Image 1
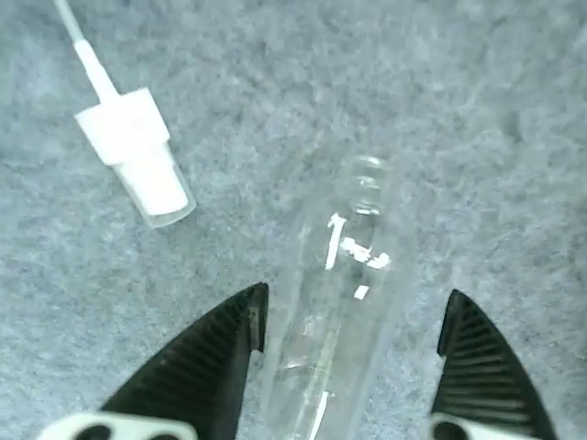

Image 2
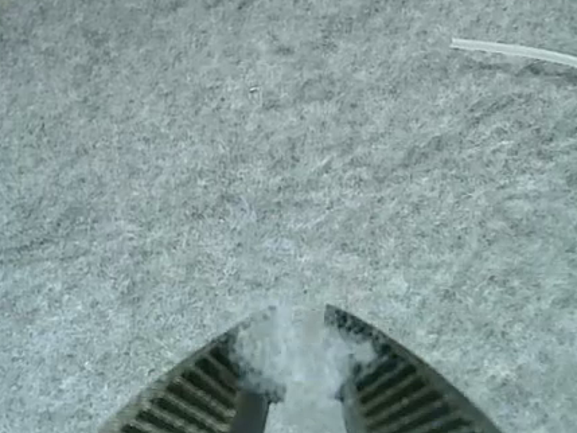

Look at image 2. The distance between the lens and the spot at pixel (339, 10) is 22 cm.
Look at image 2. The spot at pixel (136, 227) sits 22 cm from the camera.
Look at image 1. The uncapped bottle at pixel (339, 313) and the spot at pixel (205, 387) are 9 cm apart.
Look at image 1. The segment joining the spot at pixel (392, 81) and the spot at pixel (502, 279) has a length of 9 cm.
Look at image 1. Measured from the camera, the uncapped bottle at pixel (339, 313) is 17 cm away.
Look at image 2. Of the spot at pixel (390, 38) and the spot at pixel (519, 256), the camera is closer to the spot at pixel (519, 256).
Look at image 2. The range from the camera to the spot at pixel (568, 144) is 18 cm.
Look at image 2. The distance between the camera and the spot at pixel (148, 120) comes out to 23 cm.
